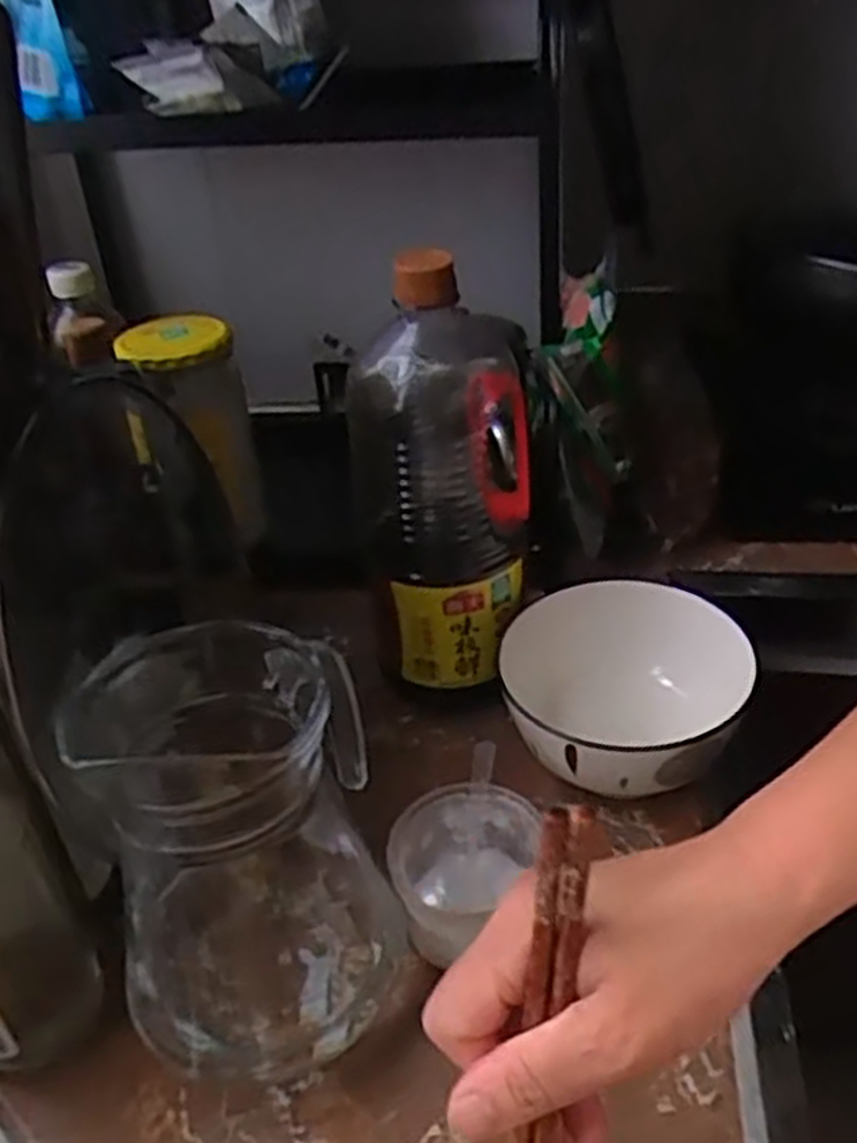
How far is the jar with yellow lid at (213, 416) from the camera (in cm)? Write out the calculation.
Edges: (123, 330), (262, 534)
Real span ≈ 18.8 cm
Span in pixels = √((262 − 123)² + (534 − 330)²) = 247 px
Focal length ≈ 970 px
Depth = focal length × real span / span in pixels = 970 × 18.8 / 247 = 73.8 cm
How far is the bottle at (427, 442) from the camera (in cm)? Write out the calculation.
Edges: (438, 248), (438, 691)
Real span ≈ 27.5 cm
Span in pixels = 691 − 248 = 443 px
Depth = focal length × real span / span in pixels = 970 × 27.5 / 443 = 60.2 cm
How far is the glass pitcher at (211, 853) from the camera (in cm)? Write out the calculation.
Edges: (179, 626), (279, 1082)
Real span ≈ 21.6 cm
Span in pixels = √((279 − 179)² + (1082 − 626)²) = 467 px
Depth = focal length × real span / span in pixels = 970 × 21.6 / 467 = 44.9 cm
